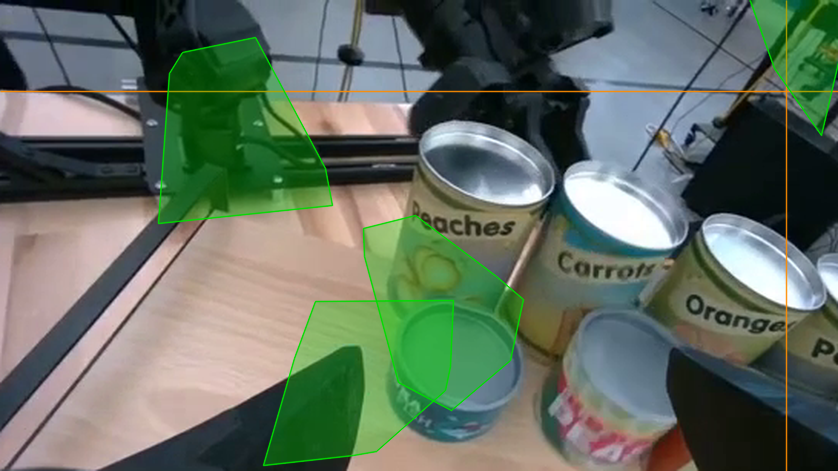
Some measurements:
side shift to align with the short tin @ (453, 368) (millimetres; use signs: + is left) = +21
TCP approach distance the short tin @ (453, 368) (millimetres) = 108
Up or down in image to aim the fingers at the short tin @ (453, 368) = down
